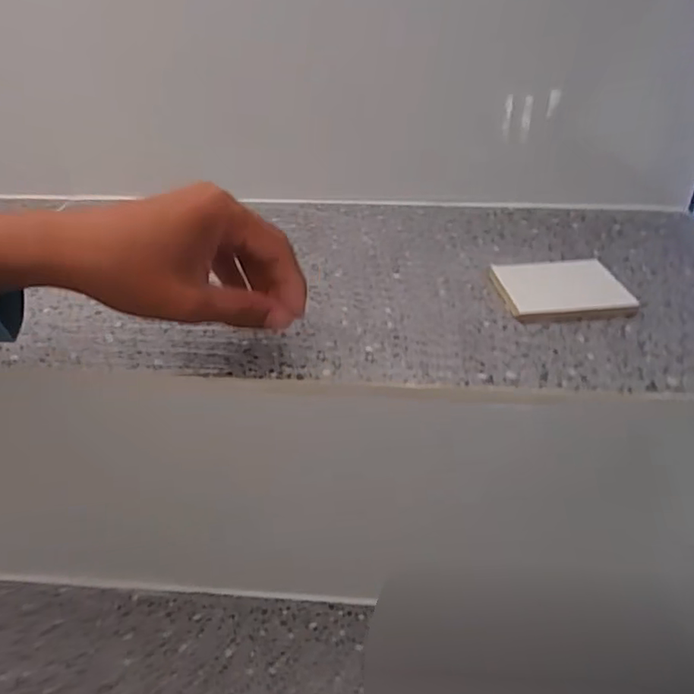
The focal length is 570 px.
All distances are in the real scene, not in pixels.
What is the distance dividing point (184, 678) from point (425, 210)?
17.00 inches

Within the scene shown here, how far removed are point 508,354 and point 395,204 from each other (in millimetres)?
249

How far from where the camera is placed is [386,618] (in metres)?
0.45

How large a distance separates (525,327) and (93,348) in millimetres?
280

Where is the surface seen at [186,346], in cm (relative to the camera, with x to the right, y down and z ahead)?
(-10.3, 0.0, 36.7)

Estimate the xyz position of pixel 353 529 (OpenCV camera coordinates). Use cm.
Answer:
(0.6, 15.7, 49.3)

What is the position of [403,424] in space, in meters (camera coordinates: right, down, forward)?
(0.051, 0.069, 0.516)

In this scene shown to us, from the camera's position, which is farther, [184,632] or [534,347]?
[184,632]

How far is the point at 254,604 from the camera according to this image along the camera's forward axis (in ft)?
1.50

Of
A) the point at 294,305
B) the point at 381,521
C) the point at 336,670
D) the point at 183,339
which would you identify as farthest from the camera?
the point at 381,521

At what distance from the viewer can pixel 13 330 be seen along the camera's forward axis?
329mm

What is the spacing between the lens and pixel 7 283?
0.968 feet

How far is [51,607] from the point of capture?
459mm

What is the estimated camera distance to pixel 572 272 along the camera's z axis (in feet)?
1.37

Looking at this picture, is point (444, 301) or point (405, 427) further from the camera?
point (405, 427)

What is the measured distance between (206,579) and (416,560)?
0.574ft

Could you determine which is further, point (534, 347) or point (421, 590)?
point (421, 590)

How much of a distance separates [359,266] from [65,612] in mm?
361

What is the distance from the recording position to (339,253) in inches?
18.47

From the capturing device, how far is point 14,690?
0.41 meters

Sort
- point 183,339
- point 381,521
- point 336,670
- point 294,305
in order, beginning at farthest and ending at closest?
point 381,521 > point 336,670 > point 183,339 > point 294,305

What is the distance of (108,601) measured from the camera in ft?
1.51

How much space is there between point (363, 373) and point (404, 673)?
0.23 m
